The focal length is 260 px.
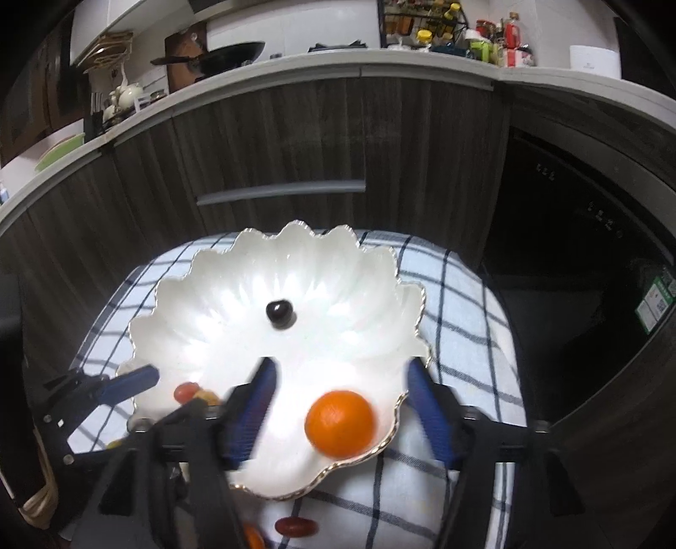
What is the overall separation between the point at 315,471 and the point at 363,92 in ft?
2.382

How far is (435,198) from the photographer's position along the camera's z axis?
0.711m

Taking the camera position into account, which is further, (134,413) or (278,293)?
(278,293)

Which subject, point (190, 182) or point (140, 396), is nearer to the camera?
point (140, 396)

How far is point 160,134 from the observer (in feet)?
1.919

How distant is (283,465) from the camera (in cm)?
15.3

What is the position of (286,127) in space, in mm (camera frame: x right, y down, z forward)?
(-152, -445, 600)

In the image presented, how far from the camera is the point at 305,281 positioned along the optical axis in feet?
0.980

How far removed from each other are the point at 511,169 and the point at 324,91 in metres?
0.524

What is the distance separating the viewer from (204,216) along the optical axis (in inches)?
31.96

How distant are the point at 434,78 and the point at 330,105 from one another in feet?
0.924

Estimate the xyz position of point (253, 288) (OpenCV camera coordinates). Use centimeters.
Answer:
(-10.6, -0.2, 30.0)

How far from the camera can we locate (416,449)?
16.9 cm

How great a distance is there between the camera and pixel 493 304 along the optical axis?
0.276 meters

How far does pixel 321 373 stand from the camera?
225mm

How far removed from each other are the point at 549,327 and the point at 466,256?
0.462m

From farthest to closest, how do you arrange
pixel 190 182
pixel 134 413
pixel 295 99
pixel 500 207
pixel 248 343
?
pixel 190 182 > pixel 500 207 > pixel 295 99 > pixel 248 343 > pixel 134 413

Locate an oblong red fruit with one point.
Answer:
(296, 526)
